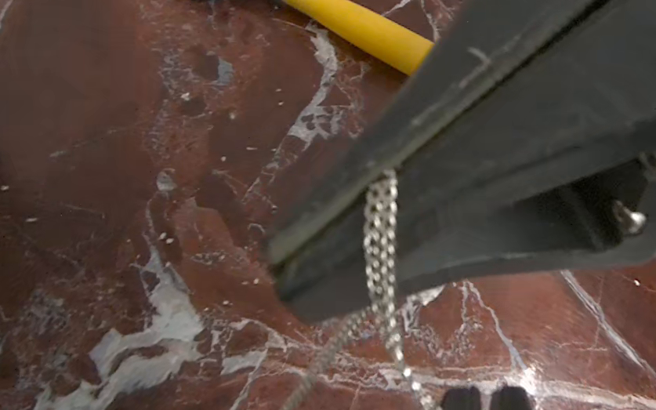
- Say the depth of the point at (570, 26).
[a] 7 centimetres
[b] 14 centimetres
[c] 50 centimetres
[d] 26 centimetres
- a
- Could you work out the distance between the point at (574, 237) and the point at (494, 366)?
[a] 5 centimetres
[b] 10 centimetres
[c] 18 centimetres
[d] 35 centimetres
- c
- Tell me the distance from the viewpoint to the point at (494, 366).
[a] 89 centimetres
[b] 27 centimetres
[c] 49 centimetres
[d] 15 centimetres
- b
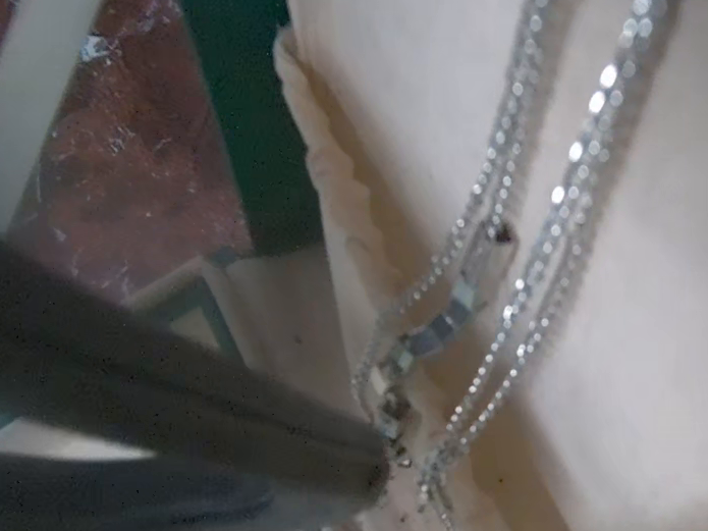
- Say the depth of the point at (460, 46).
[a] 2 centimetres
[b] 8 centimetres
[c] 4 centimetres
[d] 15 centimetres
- b
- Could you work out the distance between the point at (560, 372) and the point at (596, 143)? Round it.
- 3 centimetres
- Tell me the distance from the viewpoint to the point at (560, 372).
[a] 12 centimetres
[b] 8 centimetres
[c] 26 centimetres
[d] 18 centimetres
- b
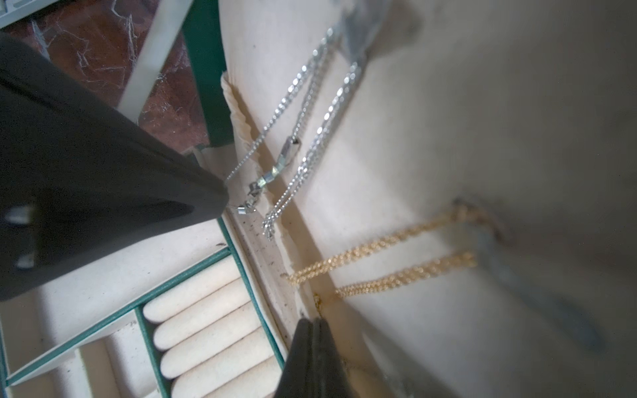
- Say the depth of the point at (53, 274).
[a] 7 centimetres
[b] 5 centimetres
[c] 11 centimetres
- a
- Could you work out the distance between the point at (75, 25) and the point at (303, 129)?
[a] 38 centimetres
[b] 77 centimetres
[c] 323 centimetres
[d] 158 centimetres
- a
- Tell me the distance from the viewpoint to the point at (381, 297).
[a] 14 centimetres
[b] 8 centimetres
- b
